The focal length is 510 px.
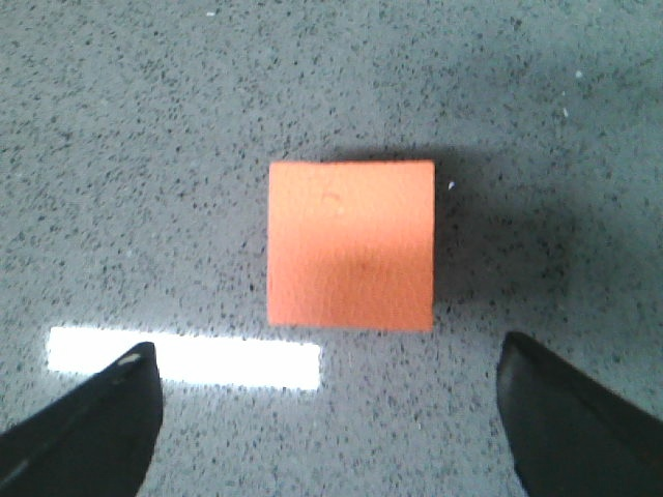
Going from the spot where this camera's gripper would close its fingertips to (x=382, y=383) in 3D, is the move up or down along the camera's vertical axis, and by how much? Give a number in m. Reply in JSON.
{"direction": "down", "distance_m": 0.038}

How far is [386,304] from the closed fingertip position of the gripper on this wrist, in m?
0.070

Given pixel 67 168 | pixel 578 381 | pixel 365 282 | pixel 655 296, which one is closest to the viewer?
pixel 578 381

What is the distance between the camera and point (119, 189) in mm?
254

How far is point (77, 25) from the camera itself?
0.258 metres

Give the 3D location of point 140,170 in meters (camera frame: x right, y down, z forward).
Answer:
(-0.093, -0.033, 0.254)

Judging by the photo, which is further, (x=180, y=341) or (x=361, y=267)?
(x=180, y=341)

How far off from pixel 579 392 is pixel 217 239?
0.192 meters

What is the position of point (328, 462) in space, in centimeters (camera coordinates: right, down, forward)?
(0.0, 10.7, 24.4)

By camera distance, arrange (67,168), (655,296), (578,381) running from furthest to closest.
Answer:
(67,168) → (655,296) → (578,381)

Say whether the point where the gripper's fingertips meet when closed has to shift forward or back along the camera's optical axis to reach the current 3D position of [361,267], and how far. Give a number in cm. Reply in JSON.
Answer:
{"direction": "forward", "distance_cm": 6.8}

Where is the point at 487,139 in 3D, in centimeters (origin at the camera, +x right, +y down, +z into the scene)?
(7.6, -4.6, 24.3)

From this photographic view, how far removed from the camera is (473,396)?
0.240 meters

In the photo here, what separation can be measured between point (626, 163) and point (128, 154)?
237 mm

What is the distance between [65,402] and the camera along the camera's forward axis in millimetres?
87

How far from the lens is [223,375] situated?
9.79 inches

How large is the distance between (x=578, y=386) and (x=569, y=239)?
16.7 centimetres

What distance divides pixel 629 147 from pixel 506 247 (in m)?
0.073

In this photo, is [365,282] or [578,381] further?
[365,282]

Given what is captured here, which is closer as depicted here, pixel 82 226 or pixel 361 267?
pixel 361 267

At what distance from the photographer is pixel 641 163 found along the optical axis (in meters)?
0.238

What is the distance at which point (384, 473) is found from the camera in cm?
24.2

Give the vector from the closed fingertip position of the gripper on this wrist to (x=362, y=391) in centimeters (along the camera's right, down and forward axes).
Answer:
(1.3, 4.2, 12.7)

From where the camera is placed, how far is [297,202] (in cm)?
18.7

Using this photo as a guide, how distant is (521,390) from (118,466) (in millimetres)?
78

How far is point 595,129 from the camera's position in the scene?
0.786 ft

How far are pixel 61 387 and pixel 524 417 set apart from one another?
9.10 inches
